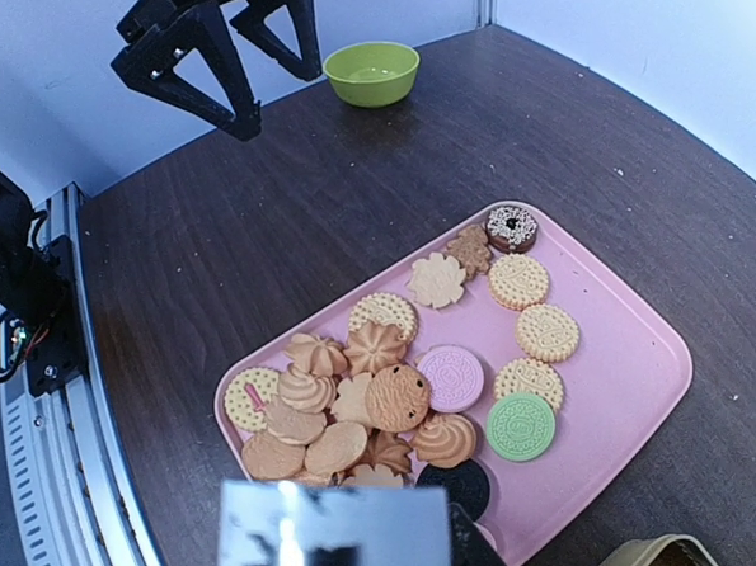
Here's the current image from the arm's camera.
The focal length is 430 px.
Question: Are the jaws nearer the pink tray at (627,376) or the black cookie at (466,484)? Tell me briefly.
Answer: Looks like the black cookie.

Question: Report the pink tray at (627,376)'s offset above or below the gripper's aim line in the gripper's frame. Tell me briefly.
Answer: You'd move 0.073 metres down.

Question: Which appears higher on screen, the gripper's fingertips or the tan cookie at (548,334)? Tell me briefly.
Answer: The tan cookie at (548,334) is higher in the image.

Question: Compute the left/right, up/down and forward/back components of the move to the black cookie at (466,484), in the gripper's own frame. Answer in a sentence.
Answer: The gripper should go 0.064 metres to the right, 0.109 metres down and 0.106 metres forward.

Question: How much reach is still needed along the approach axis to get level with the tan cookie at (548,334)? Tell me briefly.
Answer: 0.181 metres along the approach axis.

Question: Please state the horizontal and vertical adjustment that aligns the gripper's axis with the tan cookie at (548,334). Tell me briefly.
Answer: Shift 0.131 metres to the right and 0.050 metres down.

